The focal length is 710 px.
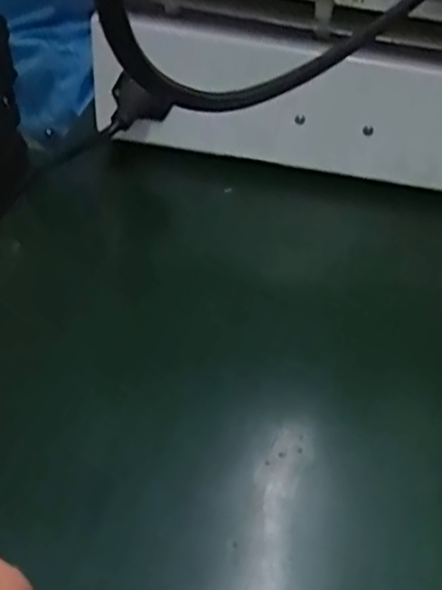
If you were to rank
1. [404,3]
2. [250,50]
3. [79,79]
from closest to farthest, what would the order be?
[404,3]
[250,50]
[79,79]

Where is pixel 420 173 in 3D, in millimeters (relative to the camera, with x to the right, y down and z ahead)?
(143, -87, 500)

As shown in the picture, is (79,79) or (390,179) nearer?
(390,179)

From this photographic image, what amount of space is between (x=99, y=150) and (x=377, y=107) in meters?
0.209

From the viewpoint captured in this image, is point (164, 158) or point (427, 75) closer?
point (427, 75)

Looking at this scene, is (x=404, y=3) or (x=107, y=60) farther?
(x=107, y=60)

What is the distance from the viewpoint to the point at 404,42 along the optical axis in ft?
1.532

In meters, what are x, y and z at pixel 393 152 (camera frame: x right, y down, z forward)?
(0.123, -0.101, 0.498)

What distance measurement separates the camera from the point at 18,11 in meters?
1.049

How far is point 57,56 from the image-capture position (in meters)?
1.031

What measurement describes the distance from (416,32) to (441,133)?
0.067 m

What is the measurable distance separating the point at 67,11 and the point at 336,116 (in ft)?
2.041

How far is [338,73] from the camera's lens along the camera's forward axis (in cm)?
45.2

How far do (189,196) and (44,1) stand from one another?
0.620m

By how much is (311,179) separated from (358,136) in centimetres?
4.6

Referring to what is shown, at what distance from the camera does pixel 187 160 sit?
1.678 ft

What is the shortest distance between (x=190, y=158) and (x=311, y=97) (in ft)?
0.316

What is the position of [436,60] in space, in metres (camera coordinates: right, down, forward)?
(0.142, -0.154, 0.461)

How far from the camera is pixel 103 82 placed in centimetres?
51.1

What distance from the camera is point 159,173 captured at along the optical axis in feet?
1.725

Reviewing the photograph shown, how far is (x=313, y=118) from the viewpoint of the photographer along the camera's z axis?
49.8 cm

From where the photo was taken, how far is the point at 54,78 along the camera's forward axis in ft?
3.450

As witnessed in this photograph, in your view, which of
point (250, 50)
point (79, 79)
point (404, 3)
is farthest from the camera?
point (79, 79)
